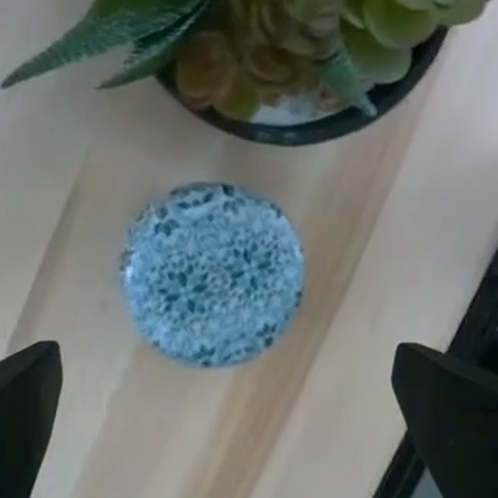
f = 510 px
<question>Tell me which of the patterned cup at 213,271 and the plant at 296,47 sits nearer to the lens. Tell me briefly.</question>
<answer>The plant.</answer>
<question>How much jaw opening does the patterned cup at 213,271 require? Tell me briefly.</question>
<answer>6.0 centimetres or so.</answer>
